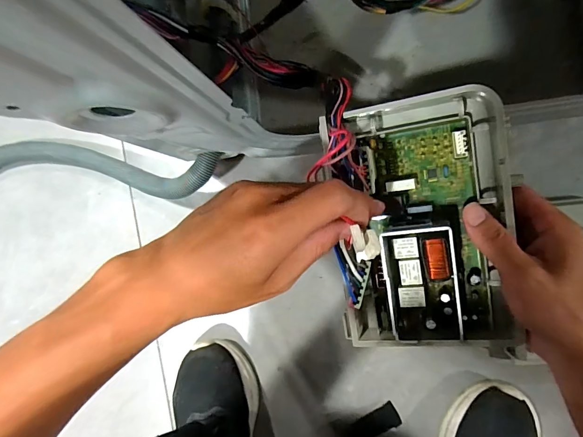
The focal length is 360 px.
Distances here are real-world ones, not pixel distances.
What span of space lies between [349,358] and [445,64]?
38.3cm

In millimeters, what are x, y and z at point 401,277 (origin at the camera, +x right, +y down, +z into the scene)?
(83, 44, 266)

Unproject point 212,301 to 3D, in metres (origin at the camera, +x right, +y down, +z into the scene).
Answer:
(-0.042, 0.045, 0.199)

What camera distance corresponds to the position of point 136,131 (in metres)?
0.216

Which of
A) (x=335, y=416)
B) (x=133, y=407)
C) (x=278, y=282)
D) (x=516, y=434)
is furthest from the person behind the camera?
(x=133, y=407)

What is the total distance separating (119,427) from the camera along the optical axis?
49.8 cm

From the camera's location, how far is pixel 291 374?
467 mm

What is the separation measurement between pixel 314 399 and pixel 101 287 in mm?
343

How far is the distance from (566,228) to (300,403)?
0.375 m

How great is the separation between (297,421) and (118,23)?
1.550 feet

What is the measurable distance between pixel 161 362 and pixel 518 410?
439 mm

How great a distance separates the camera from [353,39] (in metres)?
0.437

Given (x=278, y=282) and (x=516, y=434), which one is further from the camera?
(x=516, y=434)

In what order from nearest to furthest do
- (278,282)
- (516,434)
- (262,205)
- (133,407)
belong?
(262,205) < (278,282) < (516,434) < (133,407)

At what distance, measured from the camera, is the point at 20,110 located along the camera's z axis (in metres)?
0.178

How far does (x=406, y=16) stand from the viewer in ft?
1.421

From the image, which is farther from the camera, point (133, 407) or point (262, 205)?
point (133, 407)

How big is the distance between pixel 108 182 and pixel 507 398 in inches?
22.29

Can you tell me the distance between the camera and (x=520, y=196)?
23.4 centimetres

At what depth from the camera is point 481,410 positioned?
391 mm

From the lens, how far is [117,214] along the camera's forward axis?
0.521 meters

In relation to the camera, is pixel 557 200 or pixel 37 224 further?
pixel 37 224

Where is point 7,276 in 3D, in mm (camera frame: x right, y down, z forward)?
(-405, 83, 553)
